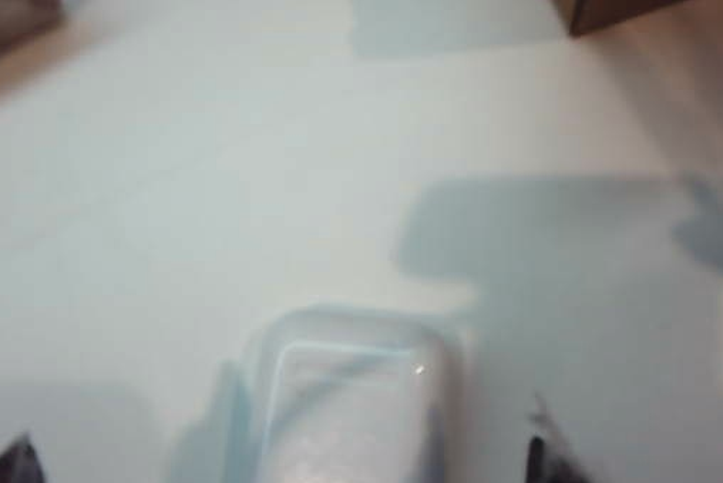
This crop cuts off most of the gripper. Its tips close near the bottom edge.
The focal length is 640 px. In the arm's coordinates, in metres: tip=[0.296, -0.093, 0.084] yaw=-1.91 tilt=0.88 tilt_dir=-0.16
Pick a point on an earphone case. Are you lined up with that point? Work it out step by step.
Earphone case: pixel (345, 432)
Where the gripper would land, going straight down: (337, 461)
Gap right in the image ~ 0.001 m
Gap up in the image ~ 0.005 m
Image right, in the arm's axes = (cos(yaw), sin(yaw)) = (cos(-1.91), sin(-1.91)) = (-0.333, -0.943)
Image up, in the arm's axes = (-sin(yaw), cos(yaw)) = (0.943, -0.333)
Move = gap right * image right + gap up * image up = 0.001 * (-0.333, -0.943) + 0.005 * (0.943, -0.333) = (0.004, -0.003) m
Goal = tip + move = (0.296, -0.093) + (0.004, -0.003) = (0.300, -0.096) m
Length of the move = sqrt(0.004**2 + (-0.003)**2) = 0.005 m
Lined up (within 0.02 m)? 0.005 < 0.02, so yes
